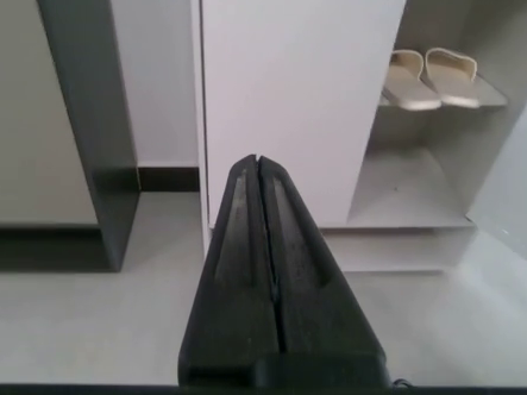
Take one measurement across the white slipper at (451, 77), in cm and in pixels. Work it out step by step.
True size ≈ 8.4 cm
Endpoints: (424, 77), (475, 77)
Apparent size = 475 - 424 = 51 px
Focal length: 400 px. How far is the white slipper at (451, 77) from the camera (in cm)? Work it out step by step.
Depth = focal length * true size / apparent size = 400 * 8.4 / 51 = 65.9 cm
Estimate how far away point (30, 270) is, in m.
0.788
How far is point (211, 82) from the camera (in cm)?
52.7
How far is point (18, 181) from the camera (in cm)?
63.8
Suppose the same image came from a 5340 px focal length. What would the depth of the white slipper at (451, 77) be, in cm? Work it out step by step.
Depth = focal length * true size / apparent size = 5340 * 8.4 / 51 = 879.5 cm
